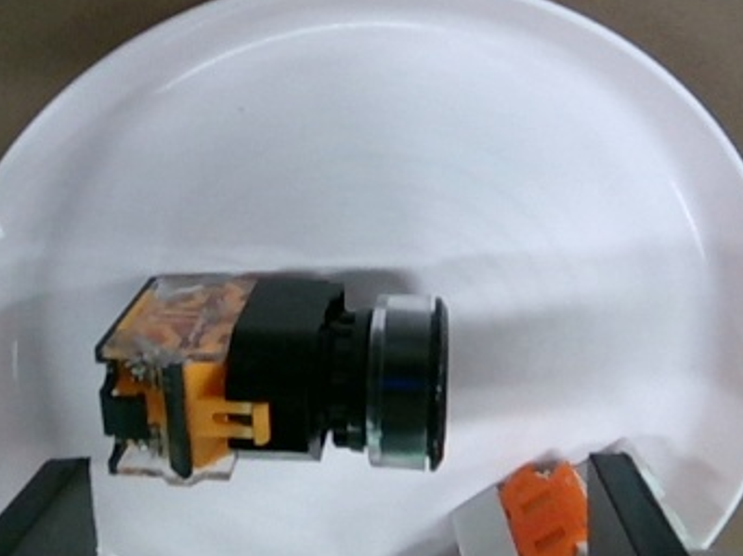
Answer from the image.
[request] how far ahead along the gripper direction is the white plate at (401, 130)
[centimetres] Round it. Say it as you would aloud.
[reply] Two centimetres
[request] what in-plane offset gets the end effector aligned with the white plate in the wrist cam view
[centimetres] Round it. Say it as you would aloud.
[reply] One centimetre to the right, then six centimetres up
